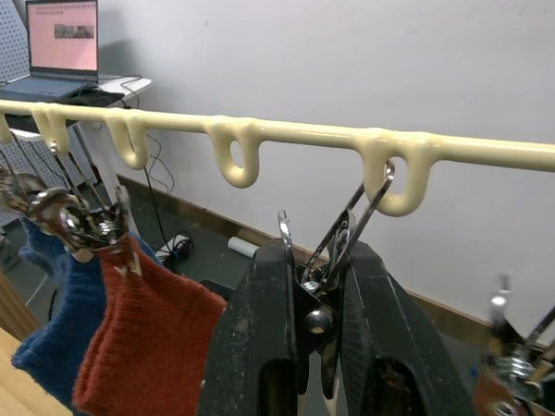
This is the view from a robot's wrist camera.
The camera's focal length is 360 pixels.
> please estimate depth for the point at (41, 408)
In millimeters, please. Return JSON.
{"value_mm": 301}
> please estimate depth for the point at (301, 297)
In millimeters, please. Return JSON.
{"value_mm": 81}
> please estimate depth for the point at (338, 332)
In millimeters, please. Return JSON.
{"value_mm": 81}
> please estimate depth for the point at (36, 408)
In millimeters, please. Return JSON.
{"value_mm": 302}
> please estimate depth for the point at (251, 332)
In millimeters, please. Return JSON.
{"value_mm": 64}
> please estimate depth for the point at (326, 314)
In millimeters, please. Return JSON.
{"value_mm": 81}
